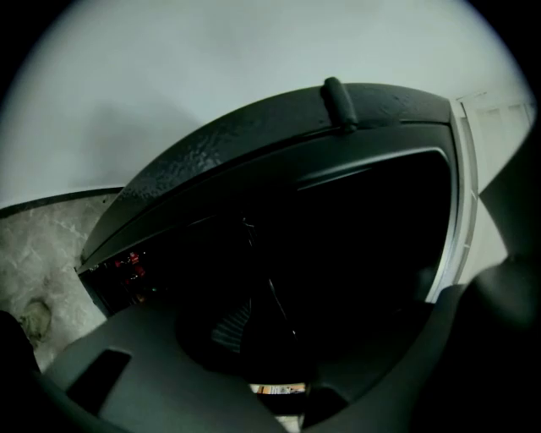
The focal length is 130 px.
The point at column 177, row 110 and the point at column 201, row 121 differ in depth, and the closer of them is the point at column 177, row 110.
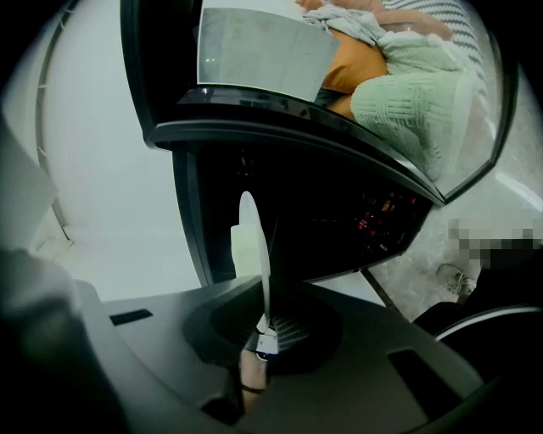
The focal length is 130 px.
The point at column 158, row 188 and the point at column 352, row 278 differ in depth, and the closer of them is the point at column 158, row 188.
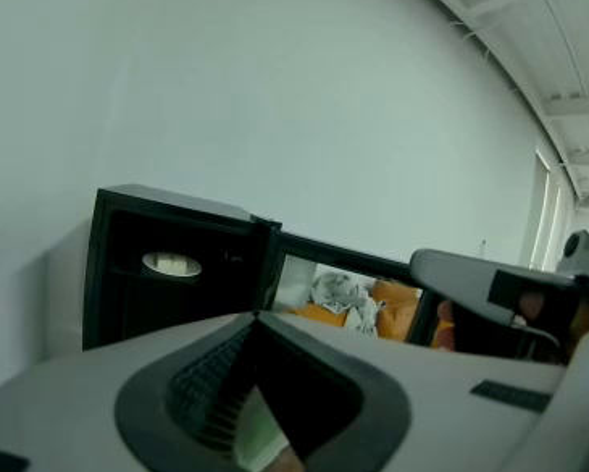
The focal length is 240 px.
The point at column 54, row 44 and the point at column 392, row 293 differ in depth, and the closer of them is the point at column 54, row 44.
